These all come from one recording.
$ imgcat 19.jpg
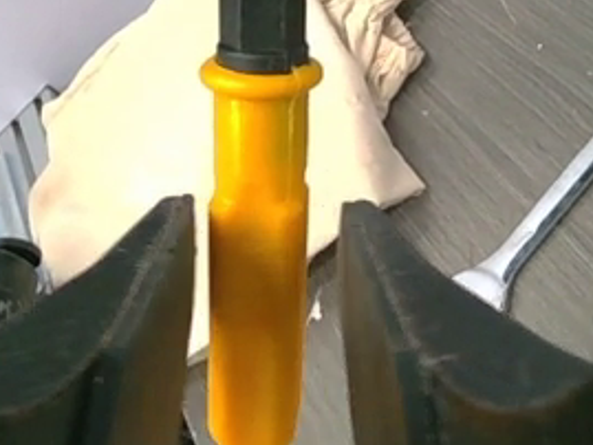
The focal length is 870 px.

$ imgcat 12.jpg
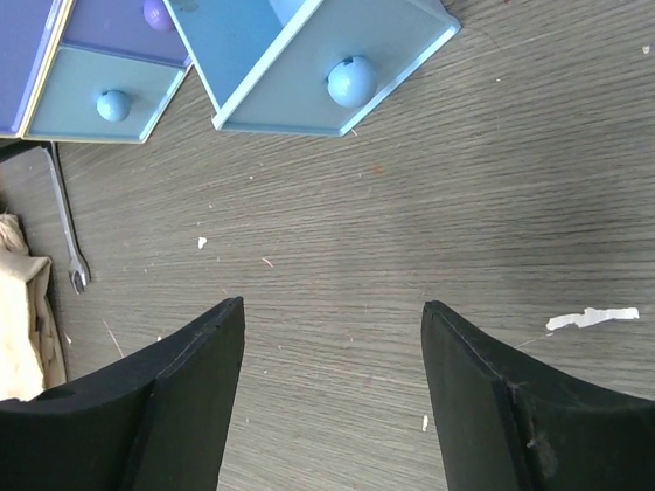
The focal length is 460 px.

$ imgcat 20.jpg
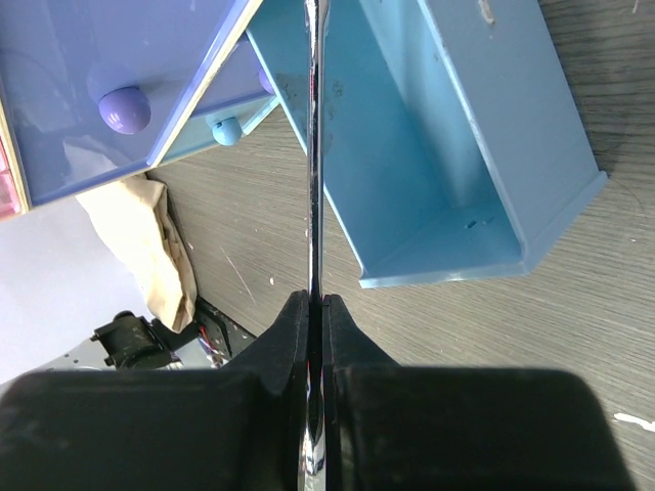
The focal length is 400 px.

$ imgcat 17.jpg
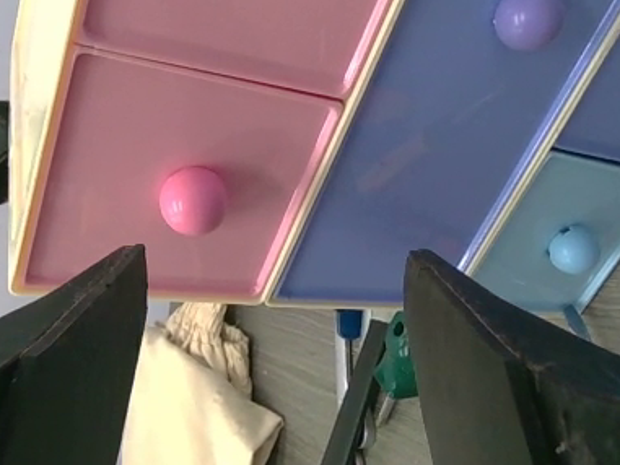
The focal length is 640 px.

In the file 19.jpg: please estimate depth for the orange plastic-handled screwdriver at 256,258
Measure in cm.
13.6 centimetres

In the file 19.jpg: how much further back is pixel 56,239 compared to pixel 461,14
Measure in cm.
9.0 centimetres

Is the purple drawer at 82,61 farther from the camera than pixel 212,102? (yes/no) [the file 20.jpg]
no

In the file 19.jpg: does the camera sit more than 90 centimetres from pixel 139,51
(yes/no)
no

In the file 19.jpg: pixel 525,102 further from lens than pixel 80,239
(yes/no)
no

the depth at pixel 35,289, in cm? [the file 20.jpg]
76.9 centimetres

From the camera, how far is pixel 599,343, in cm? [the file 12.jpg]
16.2 centimetres

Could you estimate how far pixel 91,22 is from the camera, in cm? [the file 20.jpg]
11.3 centimetres

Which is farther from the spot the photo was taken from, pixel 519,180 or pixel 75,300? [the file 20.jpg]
pixel 75,300

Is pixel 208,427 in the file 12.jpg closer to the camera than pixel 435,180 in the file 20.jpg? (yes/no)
yes

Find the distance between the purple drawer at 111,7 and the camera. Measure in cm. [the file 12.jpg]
23.4 centimetres

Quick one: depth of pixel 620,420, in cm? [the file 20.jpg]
3.1 centimetres

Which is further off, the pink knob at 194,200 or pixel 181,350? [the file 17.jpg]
pixel 181,350

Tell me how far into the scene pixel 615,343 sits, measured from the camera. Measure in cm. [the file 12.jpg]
15.9 centimetres

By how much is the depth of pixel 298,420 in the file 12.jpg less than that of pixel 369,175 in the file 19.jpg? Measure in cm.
18.6 centimetres

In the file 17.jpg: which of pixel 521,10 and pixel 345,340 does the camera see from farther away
pixel 345,340

